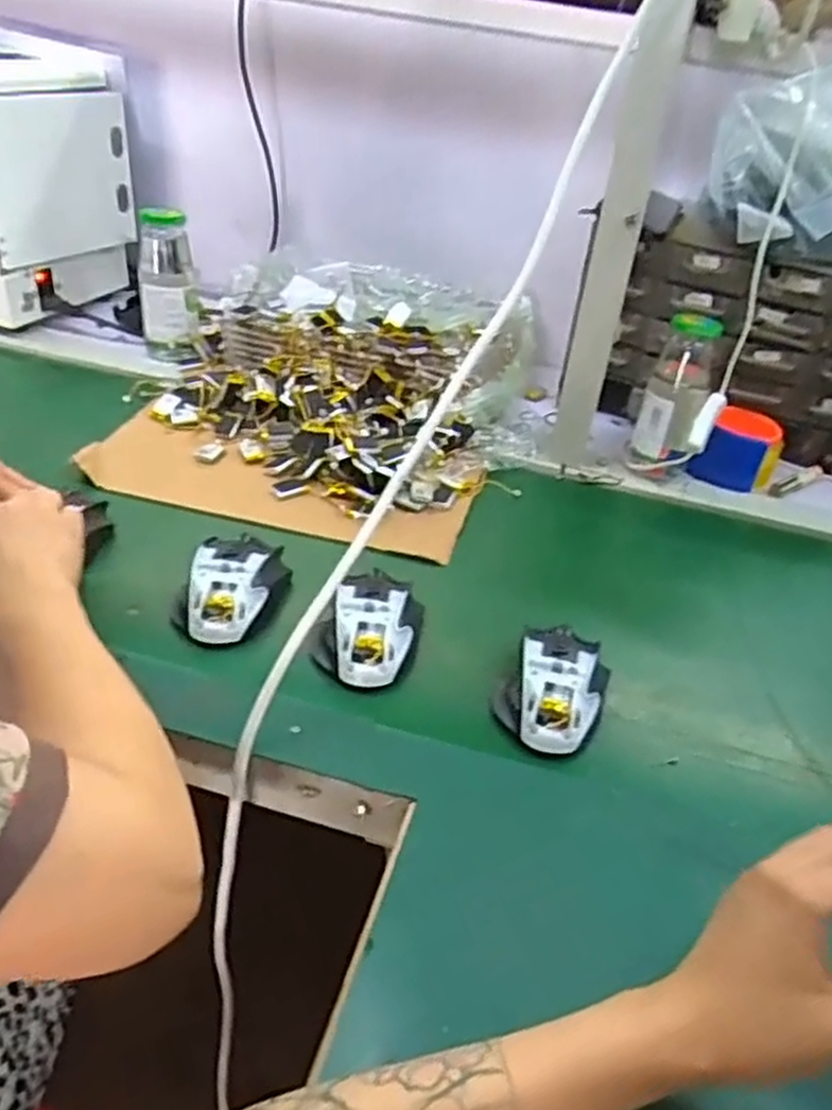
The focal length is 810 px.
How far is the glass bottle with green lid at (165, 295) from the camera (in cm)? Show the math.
Edge pixels: (162, 208), (179, 364)
Real size ≈ 18.5 cm
Size in pixels = sqrt((179 - 162)^2 + (364 - 208)^2) = 157 px
Distance = focal length * real size / size in pixels = 810 * 18.5 / 157 = 95.4 cm
